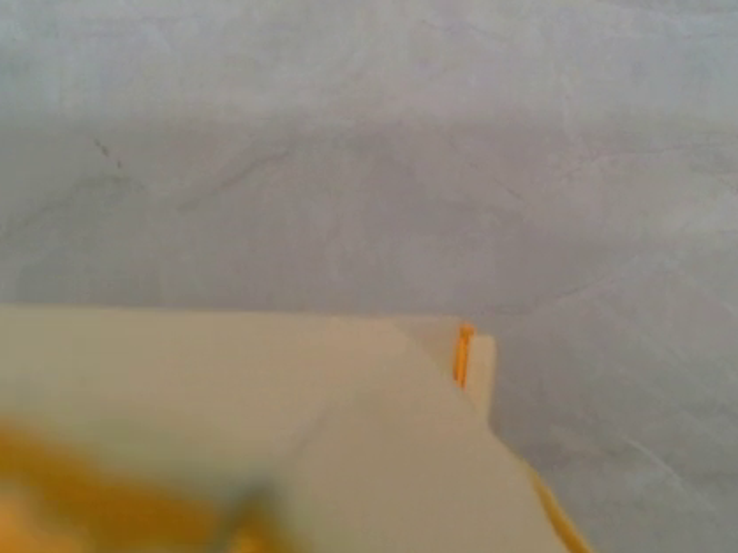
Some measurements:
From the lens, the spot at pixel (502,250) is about 196 millimetres away.
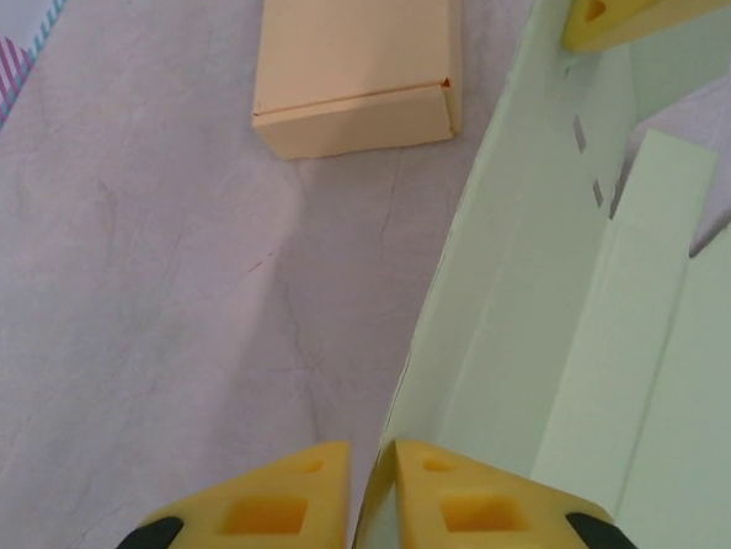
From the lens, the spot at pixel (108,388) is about 281 millimetres away.
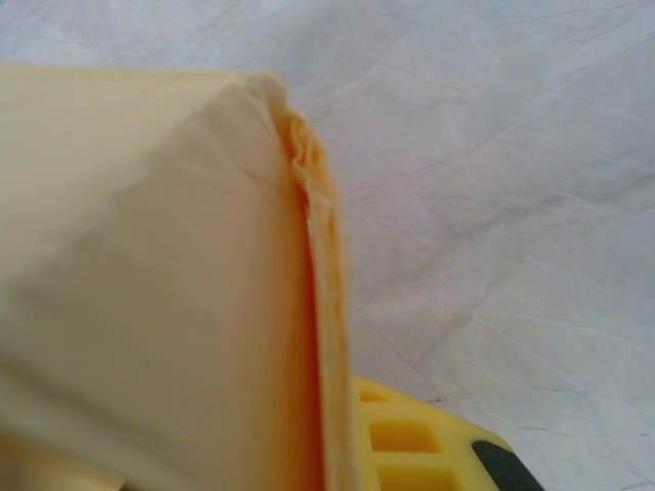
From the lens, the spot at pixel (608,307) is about 173 millimetres away.
